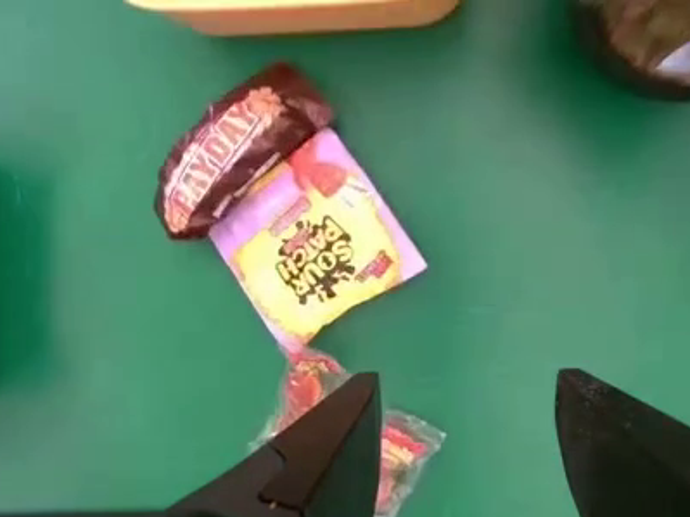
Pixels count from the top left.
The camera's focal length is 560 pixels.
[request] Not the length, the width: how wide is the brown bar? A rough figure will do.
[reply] 35 millimeters
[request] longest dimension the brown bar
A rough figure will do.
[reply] 93 millimeters
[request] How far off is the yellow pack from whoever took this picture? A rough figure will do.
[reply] 265 millimeters
